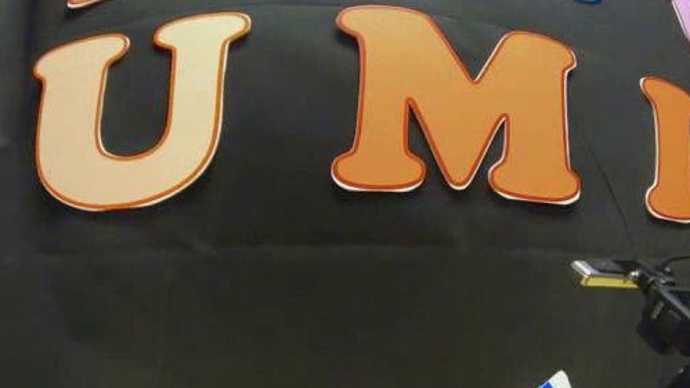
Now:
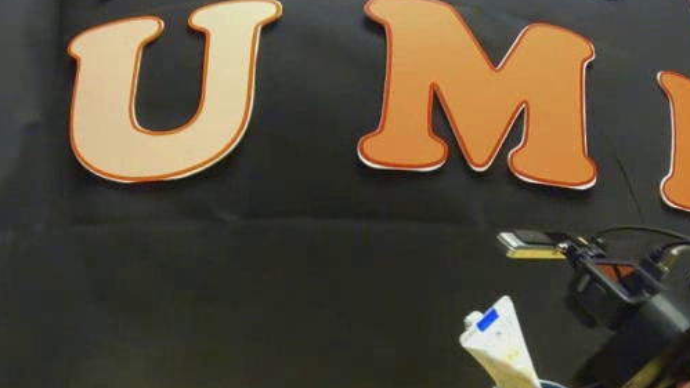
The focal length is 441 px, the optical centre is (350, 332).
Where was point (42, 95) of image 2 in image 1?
[9, 119]
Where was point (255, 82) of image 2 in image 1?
[223, 101]
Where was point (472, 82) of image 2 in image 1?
[449, 95]
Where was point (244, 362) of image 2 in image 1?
out of view
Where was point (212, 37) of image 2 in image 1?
[178, 55]
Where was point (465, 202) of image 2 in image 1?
[444, 222]
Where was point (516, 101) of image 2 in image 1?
[496, 114]
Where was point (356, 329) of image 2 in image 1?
[335, 358]
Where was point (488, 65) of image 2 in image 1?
[466, 77]
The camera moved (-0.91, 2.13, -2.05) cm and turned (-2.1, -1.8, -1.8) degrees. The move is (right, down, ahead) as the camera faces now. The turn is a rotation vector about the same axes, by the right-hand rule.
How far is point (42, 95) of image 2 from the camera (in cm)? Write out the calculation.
Match in image 1: (9, 119)
Lens distortion: too large to triangulate
Depth ≈ 44.7 cm
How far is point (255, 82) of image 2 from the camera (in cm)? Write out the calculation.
Match in image 1: (223, 101)
Lens distortion: too large to triangulate
Depth ≈ 47.4 cm
